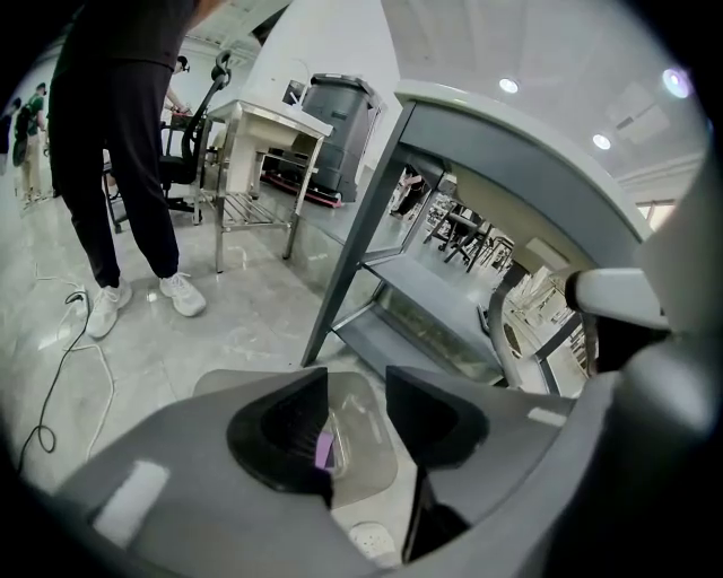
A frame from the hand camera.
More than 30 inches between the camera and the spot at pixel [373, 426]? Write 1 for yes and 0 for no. 0
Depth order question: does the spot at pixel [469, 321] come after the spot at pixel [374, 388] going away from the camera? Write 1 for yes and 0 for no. 0
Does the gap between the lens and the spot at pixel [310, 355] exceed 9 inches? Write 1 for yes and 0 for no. 1
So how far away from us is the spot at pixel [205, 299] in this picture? 22.8 inches
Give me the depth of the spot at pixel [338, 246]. 32.0 inches
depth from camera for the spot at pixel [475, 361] 21.9 inches
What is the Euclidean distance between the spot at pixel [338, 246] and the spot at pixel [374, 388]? 25.4 inches
